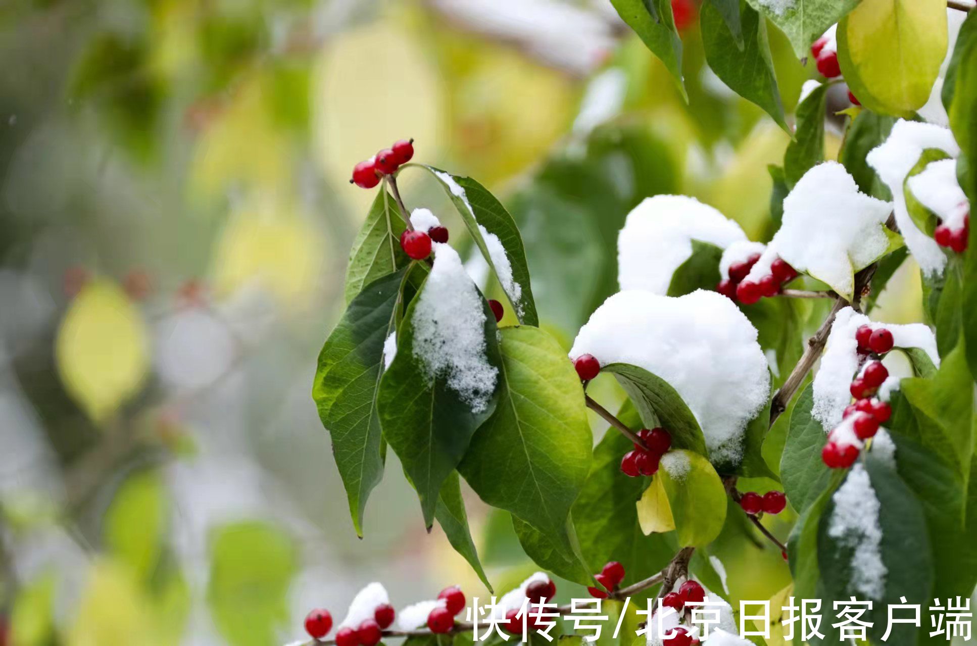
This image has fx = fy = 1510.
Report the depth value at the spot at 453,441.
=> 38.5 cm from the camera.
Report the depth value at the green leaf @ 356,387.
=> 40.4 cm from the camera.
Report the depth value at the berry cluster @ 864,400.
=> 38.4 cm from the camera.
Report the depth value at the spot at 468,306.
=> 39.5 cm from the camera.
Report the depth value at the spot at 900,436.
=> 37.8 cm from the camera.
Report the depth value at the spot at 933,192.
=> 37.4 cm from the camera.
